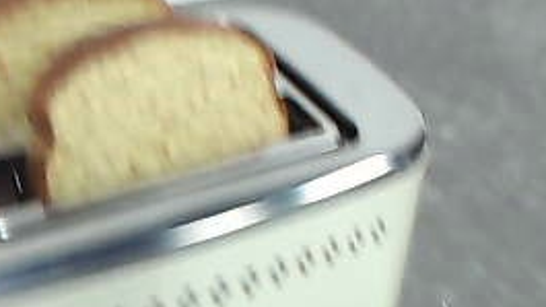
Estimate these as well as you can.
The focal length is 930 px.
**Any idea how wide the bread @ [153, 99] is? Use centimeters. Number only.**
5.8

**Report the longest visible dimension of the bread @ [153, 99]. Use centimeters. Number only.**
9.5

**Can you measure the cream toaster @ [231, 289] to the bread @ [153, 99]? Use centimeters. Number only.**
7.8

